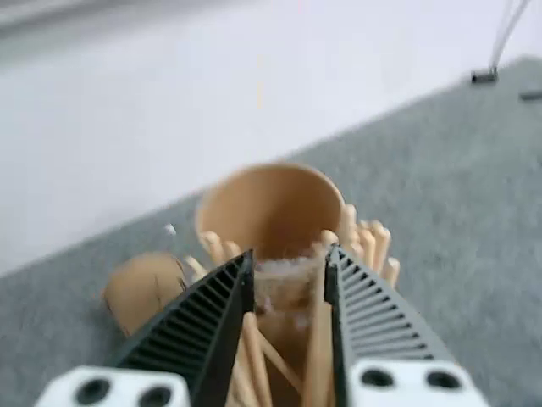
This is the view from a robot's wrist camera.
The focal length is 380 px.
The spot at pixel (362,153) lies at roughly 50.7 cm from the camera.
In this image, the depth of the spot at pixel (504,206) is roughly 40.7 cm.
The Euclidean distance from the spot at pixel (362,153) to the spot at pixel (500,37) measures 31.3 cm.
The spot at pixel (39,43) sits 33.1 cm from the camera.
